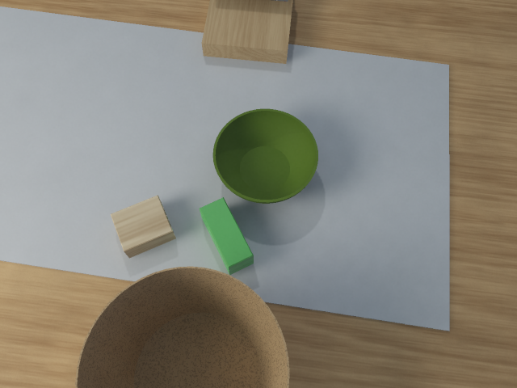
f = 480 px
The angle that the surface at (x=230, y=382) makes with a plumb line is 90°.
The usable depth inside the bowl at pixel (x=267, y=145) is 0.027m.
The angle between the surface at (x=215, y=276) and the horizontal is 86°.
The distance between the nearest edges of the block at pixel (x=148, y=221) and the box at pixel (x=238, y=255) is 0.025m.
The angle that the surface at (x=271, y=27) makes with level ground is 0°.
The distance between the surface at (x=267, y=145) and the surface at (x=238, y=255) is 0.107m.
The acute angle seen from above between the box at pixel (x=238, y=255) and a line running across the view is 63°.
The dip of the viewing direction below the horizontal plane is 67°.
